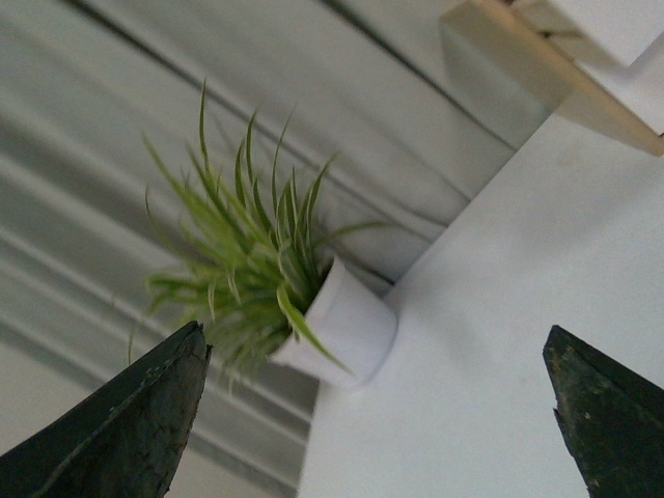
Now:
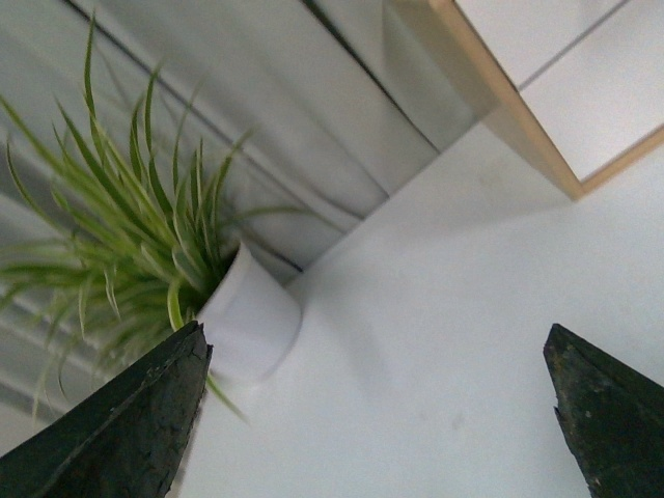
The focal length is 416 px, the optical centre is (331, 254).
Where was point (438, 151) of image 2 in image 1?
[514, 150]
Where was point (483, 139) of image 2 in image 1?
[558, 127]
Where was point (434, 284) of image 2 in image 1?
[522, 265]
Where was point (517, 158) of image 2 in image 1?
[594, 134]
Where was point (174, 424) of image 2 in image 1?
on the gripper
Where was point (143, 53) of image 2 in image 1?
[242, 105]
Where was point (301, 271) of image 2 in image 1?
[393, 284]
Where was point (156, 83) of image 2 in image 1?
[253, 127]
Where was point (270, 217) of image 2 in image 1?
[359, 233]
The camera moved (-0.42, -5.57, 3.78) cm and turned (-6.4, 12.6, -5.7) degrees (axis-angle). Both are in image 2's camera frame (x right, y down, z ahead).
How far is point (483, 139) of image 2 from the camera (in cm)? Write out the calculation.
Match in image 1: (558, 127)
Lens distortion: small
Corrected for the turn = (558, 127) rotated by (6.4, -12.6, 5.7) degrees = (469, 107)
Shift in y = 107 − 139 = -32 px
Pixels from centre = 107 − 254 = -147 px
Depth = (focal length × move down − pixels from centre × move ahead) ÷ shift = (416 × (-5.57) − (-147) × 3.78) ÷ (-32) = (-2317.12 − (-555.66)) ÷ (-32) = -1761.46 ÷ (-32) = 55.0 cm
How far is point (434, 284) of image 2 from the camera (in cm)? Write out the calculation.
Match in image 1: (522, 265)
Lens distortion: small
Corrected for the turn = (522, 265) rotated by (6.4, -12.6, 5.7) degrees = (420, 232)
Shift in y = 232 − 284 = -52 px
Pixels from centre = 232 − 254 = -22 px
Depth = (focal length × move down − pixels from centre × move ahead) ÷ shift = (416 × (-5.57) − (-22) × 3.78) ÷ (-52) = (-2317.12 − (-83.16)) ÷ (-52) = -2233.96 ÷ (-52) = 43.0 cm
